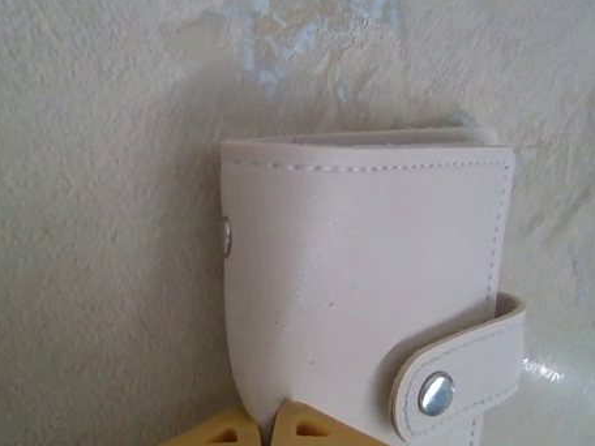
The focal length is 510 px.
Prompt: The point at <548, 65> vs the point at <256, 398>, which is nearer the lens?
A. the point at <256, 398>
B. the point at <548, 65>
Response: A

Prompt: How much distance lies between the point at <256, 398> and the point at <363, 243>, point to point?
A. 5 centimeters
B. 3 centimeters
C. 8 centimeters
D. 2 centimeters
Response: B

Prompt: distance from the point at <548, 65> to the point at <445, 391>?
A. 10 centimeters
B. 16 centimeters
Response: A

Prompt: Estimate the distance from the camera to the point at <127, 55>.
A. 8 centimeters
B. 11 centimeters
Response: A

Prompt: Is the distance from the camera to the point at <295, 297> greater than the distance to the point at <445, 391>?
A. No
B. Yes
Response: A

